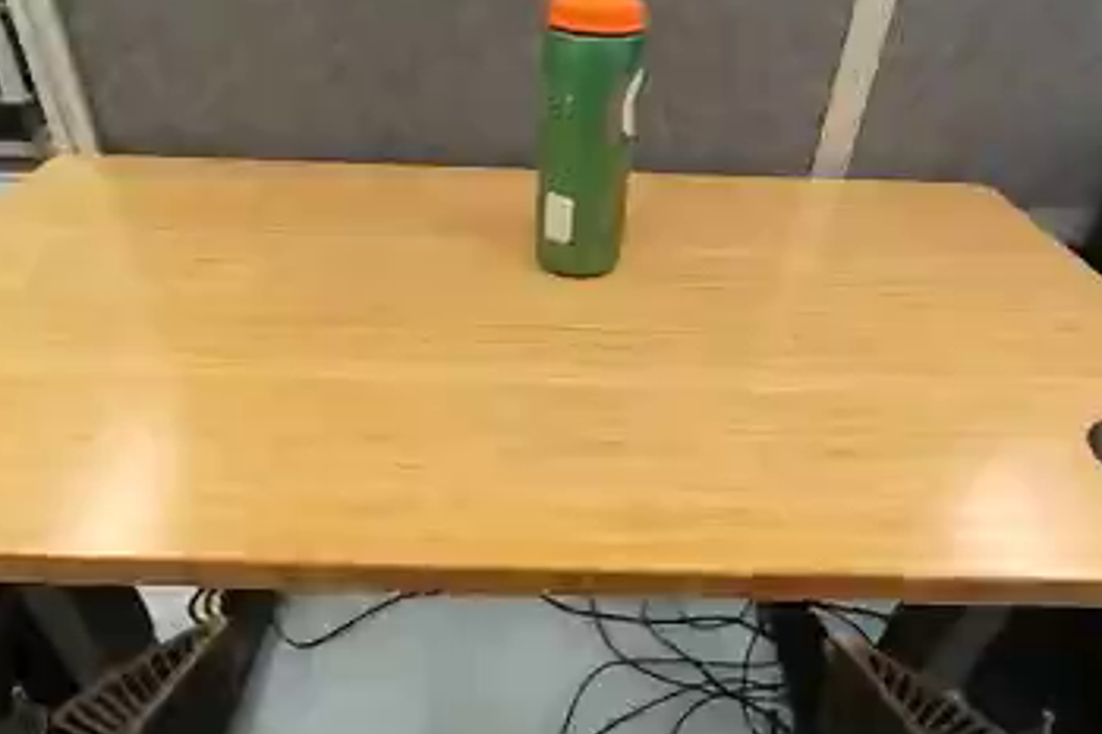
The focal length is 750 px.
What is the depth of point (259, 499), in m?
0.416
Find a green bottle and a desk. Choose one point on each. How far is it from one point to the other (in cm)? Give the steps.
Green bottle: at (587, 152), depth ≈ 56.5 cm
Desk: at (439, 401), depth ≈ 49.8 cm
Difference in the image plane ≈ 21.9 cm
Depth difference = 56.5 − 49.8 = 6.7 cm
Straight-line distance = √(difference in the image plane² + depth difference²) = √(21.9² + 6.7²) = 22.9 cm
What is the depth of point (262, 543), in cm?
38.8
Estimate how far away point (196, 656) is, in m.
0.161
